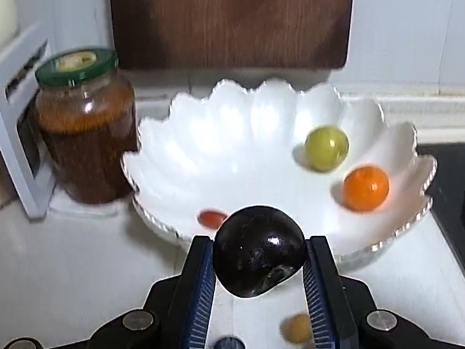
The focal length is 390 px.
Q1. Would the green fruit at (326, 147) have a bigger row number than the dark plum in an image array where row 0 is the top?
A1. no

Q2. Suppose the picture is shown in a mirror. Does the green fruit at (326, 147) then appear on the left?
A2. yes

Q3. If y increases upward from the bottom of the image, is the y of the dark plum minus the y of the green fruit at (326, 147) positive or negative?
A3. negative

